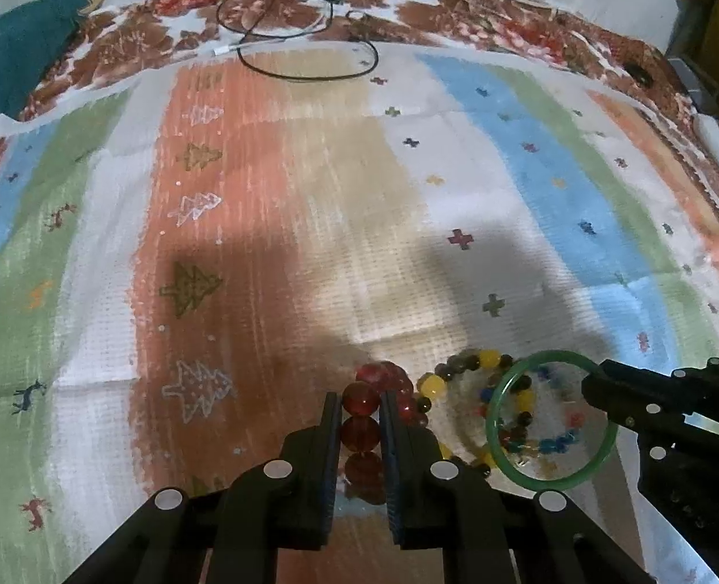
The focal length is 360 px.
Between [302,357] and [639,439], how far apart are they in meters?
0.174

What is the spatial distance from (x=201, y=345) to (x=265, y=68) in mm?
340

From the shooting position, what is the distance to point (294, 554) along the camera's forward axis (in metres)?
0.138

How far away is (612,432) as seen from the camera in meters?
0.124

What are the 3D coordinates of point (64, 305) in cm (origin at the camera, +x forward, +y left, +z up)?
(18.8, 21.0, -0.5)

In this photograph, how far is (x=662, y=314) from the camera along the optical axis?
0.240 metres

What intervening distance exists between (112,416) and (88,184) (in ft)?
0.723

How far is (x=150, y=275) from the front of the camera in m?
0.207

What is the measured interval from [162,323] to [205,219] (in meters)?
0.083

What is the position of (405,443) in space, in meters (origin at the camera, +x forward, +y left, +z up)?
(0.084, -0.012, -0.039)

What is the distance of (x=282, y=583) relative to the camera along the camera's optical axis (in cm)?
12.7

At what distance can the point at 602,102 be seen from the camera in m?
0.471

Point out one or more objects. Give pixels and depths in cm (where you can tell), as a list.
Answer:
- striped mat (296,214): 24.5 cm
- green bangle (552,416)
- black cord (307,79)

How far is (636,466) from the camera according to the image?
0.548ft

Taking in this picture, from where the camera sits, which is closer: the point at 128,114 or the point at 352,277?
the point at 352,277

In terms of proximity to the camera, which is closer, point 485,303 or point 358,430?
point 358,430

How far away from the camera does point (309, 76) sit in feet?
1.140

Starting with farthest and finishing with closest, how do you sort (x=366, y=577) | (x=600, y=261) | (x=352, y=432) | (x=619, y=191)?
(x=619, y=191) > (x=600, y=261) > (x=366, y=577) > (x=352, y=432)
